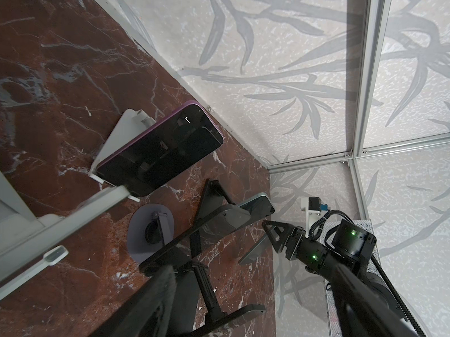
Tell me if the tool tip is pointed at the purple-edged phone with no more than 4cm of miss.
Nope
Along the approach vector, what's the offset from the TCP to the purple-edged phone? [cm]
About 15.6cm
